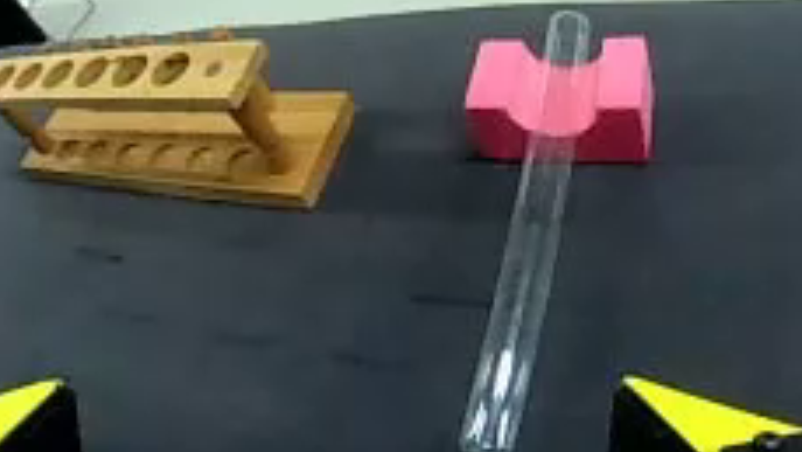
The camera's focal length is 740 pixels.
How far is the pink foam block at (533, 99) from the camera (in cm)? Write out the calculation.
Real span ≈ 8.0 cm
Opposite edges: (467, 99), (653, 99)
Apparent span = 653 - 467 = 186 px
Distance from the camera = focal length · real span / apparent span = 740 · 8.0 / 186 = 31.8 cm
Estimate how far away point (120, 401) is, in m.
0.331
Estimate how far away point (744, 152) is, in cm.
29.5
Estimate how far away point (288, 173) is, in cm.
37.5
